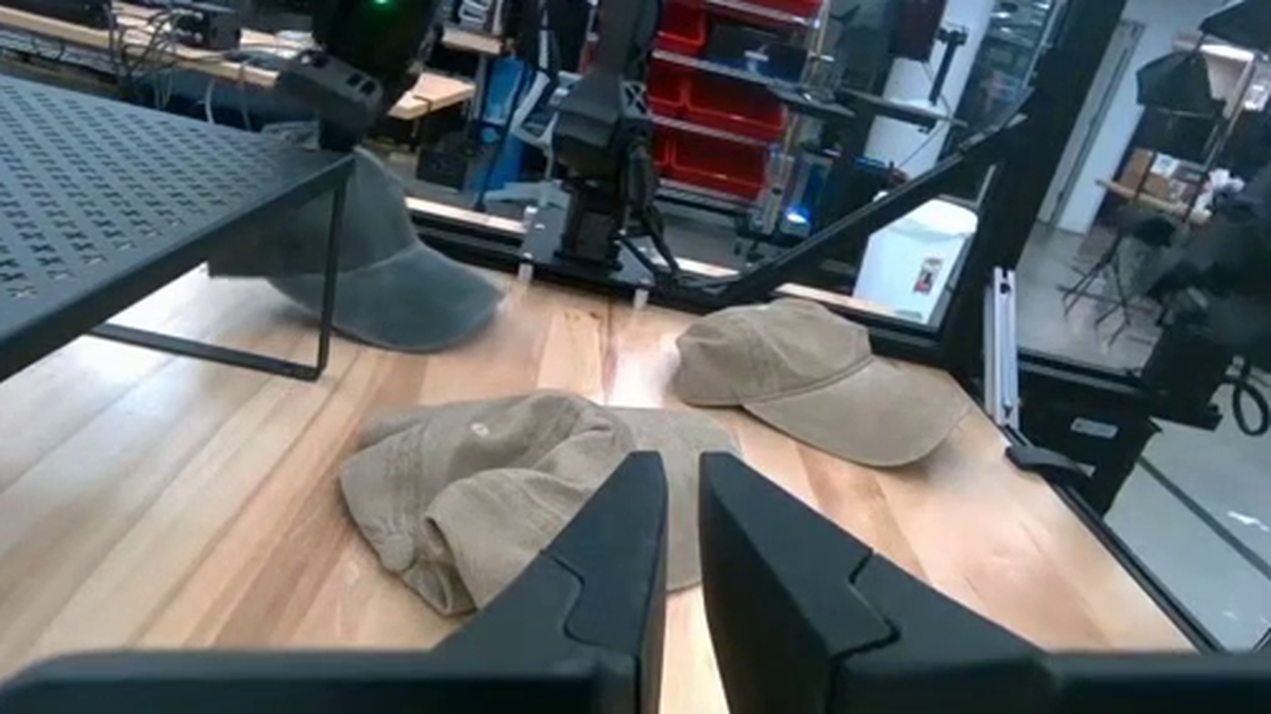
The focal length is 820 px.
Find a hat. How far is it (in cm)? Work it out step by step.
Location: (776, 358)
Opposite edges: (687, 331), (955, 424)
Apparent span = sqrt((955 - 687)^2 + (424 - 331)^2) = 284 px
Actual span ≈ 19.8 cm
Distance from the camera = focal length * actual span / apparent span = 820 * 19.8 / 284 = 57.2 cm
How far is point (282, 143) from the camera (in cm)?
42.5
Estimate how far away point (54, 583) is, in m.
0.301
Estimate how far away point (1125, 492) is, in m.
0.879
